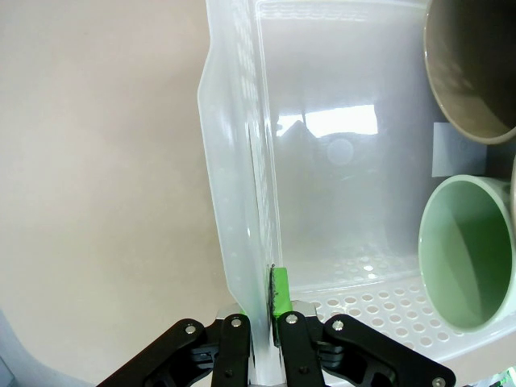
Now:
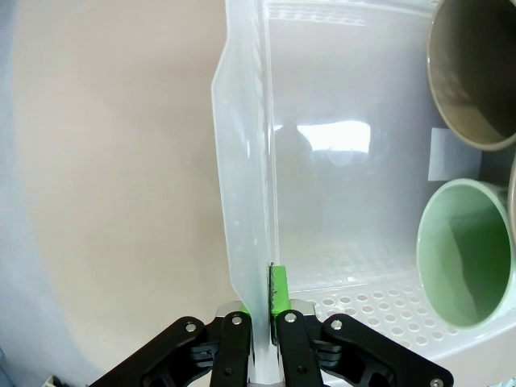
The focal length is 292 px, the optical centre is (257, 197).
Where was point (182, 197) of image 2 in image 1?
[31, 196]
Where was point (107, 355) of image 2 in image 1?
[33, 343]
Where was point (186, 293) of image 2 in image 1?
[55, 279]
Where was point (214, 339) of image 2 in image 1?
on the gripper
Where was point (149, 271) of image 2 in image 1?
[30, 261]
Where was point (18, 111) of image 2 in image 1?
out of view
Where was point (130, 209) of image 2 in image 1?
[8, 209]
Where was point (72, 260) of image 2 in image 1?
out of view
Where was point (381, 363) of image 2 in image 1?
on the gripper
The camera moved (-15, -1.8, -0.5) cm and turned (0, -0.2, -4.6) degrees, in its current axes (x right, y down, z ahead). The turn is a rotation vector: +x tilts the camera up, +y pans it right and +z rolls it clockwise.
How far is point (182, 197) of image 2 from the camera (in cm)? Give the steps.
Match in image 1: (31, 196)
Lens distortion: too large to triangulate
Depth ≈ 21.9 cm
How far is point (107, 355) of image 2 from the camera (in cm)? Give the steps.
Match in image 1: (33, 343)
Lens distortion: too large to triangulate
Depth ≈ 30.5 cm
